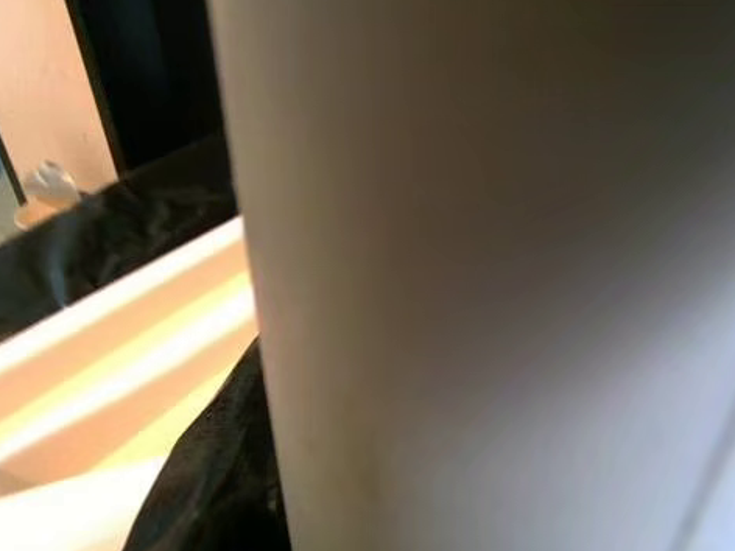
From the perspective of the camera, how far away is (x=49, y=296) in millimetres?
367

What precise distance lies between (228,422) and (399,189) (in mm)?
36

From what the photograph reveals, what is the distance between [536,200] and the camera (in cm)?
4.3

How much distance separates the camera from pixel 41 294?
36.8cm

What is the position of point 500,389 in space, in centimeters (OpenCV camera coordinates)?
(1.1, 0.9, 5.0)

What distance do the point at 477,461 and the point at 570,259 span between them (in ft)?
0.066

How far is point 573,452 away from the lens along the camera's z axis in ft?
0.168

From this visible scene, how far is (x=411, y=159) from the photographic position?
0.044 m

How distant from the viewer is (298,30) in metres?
0.044

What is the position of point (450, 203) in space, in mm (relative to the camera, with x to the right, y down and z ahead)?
(6, -5, 44)

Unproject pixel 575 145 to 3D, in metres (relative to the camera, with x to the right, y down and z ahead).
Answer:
(0.014, -0.009, 0.041)

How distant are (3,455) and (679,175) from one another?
0.858ft

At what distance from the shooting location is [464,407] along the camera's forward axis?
2.02 inches

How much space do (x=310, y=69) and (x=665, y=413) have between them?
38 mm

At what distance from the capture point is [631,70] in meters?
0.038

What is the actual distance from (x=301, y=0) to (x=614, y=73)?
0.071 feet

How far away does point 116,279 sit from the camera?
39.4 centimetres
